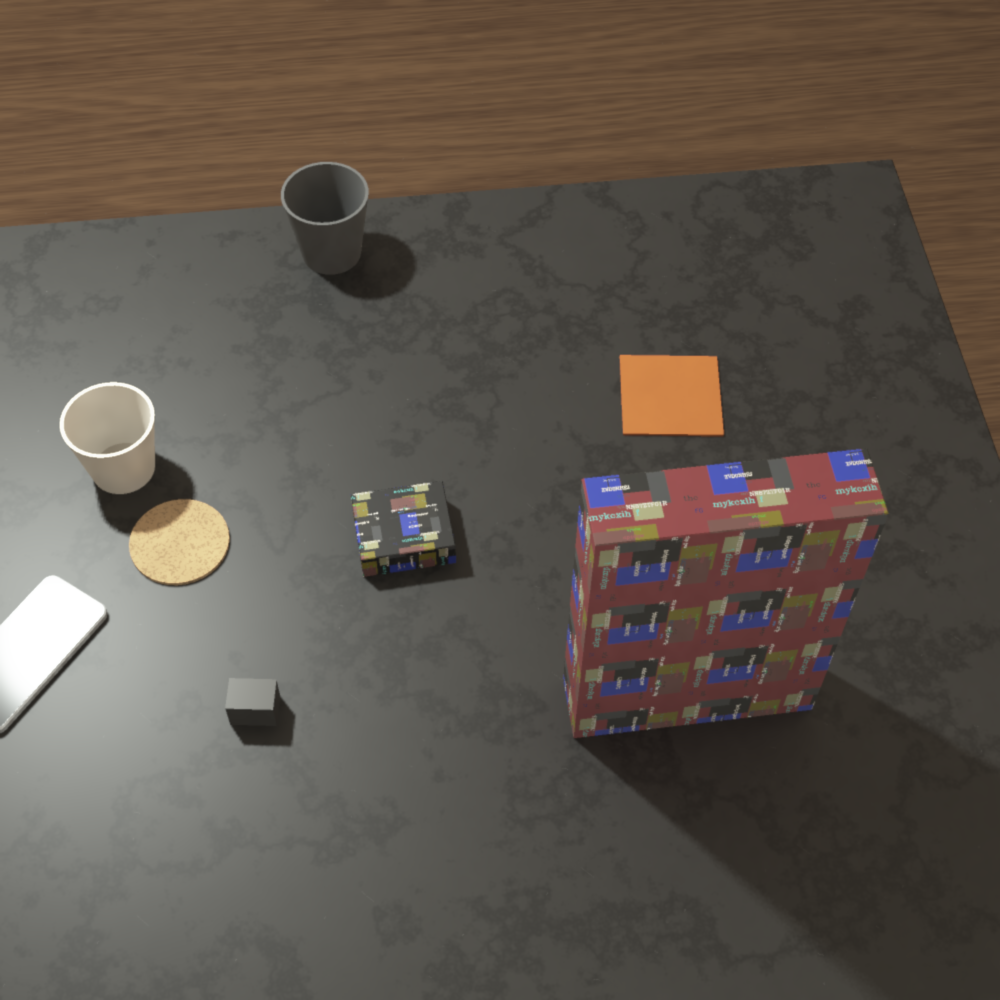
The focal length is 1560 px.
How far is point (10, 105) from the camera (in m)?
2.647
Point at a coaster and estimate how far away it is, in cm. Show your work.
Location: (179, 542)
Edges: (129, 542), (228, 542)
Size in pixels = 228 - 129 = 99 px
Real size ≈ 8.9 cm
Distance from the camera = focal length · real size / size in pixels = 1560 · 8.9 / 99 = 140.2 cm
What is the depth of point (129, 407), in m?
1.432
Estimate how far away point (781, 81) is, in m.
2.698
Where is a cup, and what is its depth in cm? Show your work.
Location: (110, 431)
Edges: (107, 383), (107, 491)
Size in pixels = 491 - 383 = 108 px
Real size ≈ 9.8 cm
Distance from the camera = focal length · real size / size in pixels = 1560 · 9.8 / 108 = 141.6 cm
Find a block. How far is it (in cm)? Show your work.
Location: (252, 702)
Edges: (226, 701), (279, 702)
Size in pixels = √((279 - 226)² + (702 - 701)²) = 53 px
Real size ≈ 4.4 cm
Distance from the camera = focal length · real size / size in pixels = 1560 · 4.4 / 53 = 129.5 cm
